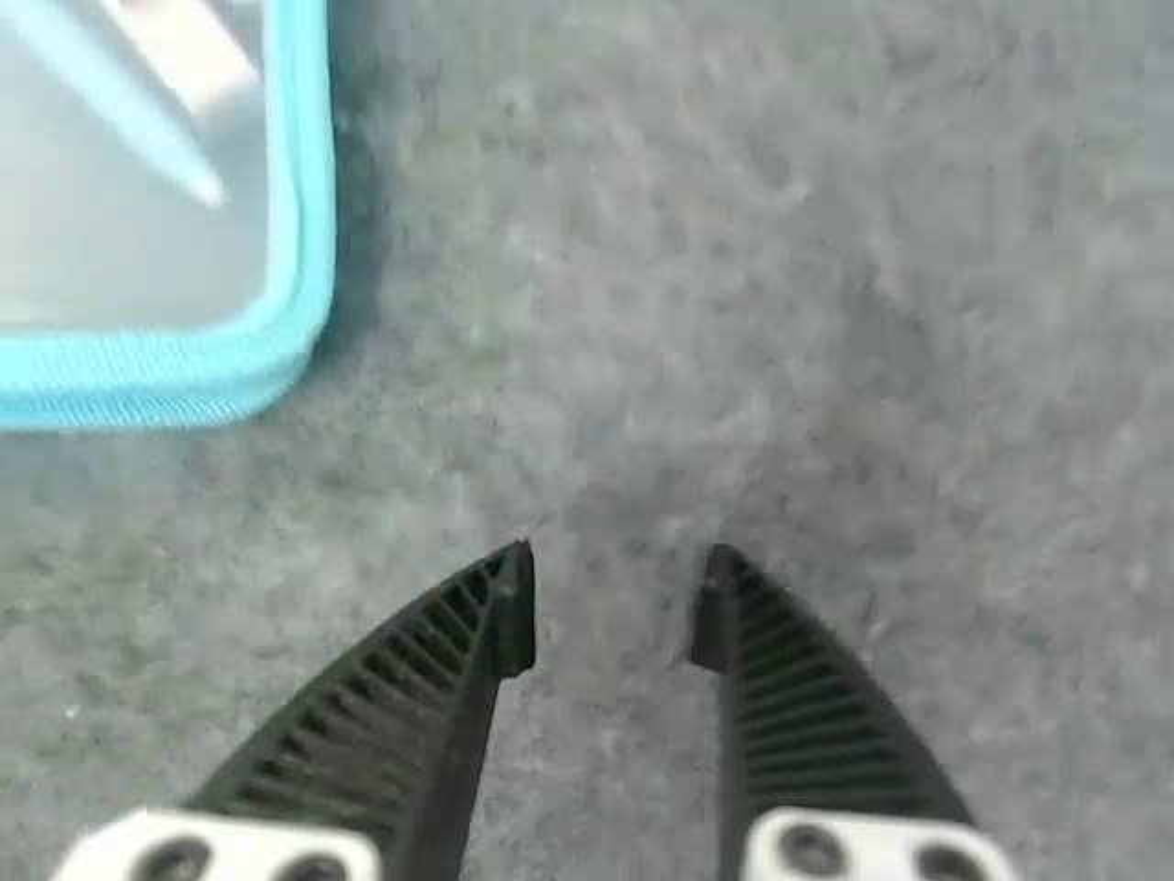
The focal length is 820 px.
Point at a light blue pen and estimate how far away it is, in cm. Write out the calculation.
Pixel: (50, 32)
Endpoints: (98, 115), (133, 80)
Apparent size = sqrt((133 - 98)^2 + (115 - 80)^2) = 49 px
Real size: about 1.0 cm
Distance = focal length * real size / apparent size = 820 * 1.0 / 49 = 16.7 cm
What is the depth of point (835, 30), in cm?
20.4
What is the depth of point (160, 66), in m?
0.177
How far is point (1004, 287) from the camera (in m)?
0.199
